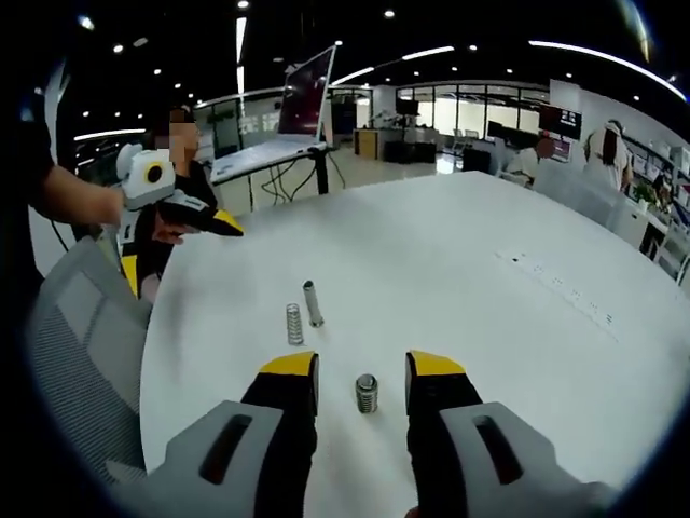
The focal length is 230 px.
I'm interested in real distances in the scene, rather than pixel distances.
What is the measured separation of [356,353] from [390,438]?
0.096m

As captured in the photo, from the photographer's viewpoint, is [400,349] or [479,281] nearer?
[400,349]

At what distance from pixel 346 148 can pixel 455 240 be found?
573.6 cm

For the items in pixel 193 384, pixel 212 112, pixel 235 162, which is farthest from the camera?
pixel 212 112

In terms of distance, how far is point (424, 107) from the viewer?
16.877 ft

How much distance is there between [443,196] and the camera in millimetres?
616

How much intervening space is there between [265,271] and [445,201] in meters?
0.492

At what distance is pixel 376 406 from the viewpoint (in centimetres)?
16.2

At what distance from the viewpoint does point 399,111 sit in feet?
13.665

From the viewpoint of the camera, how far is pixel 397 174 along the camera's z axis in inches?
151.89

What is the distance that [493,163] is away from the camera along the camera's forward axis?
3699 mm

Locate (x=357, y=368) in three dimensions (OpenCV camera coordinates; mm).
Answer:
(3, 109, 201)

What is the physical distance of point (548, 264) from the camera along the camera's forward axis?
31.6 centimetres

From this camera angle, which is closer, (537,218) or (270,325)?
(270,325)

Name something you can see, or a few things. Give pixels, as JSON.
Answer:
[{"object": "grey mesh chair", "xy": [77, 367]}]

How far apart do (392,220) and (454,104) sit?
6152 mm

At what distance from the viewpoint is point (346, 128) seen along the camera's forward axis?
5.395 m

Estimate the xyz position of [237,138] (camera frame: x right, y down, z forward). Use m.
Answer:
(-2.820, -2.821, 4.506)
